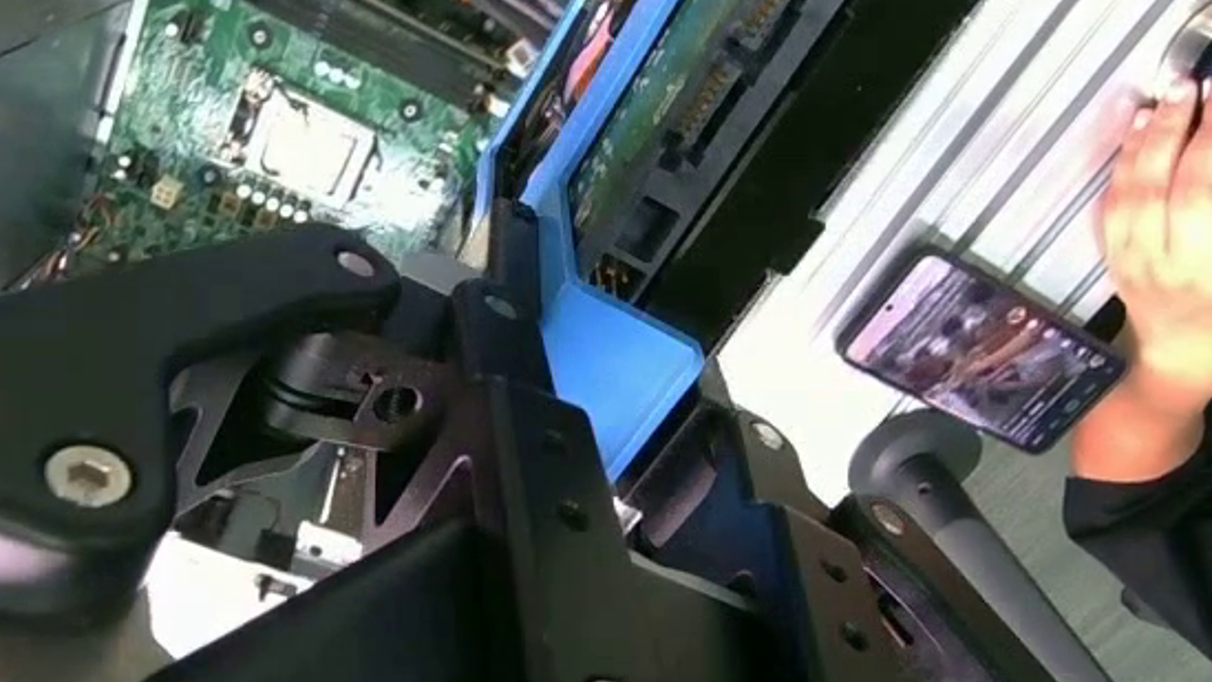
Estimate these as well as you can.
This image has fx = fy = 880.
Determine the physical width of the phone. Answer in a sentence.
That'd be about 3.2 inches.
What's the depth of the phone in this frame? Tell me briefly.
19.0 inches.
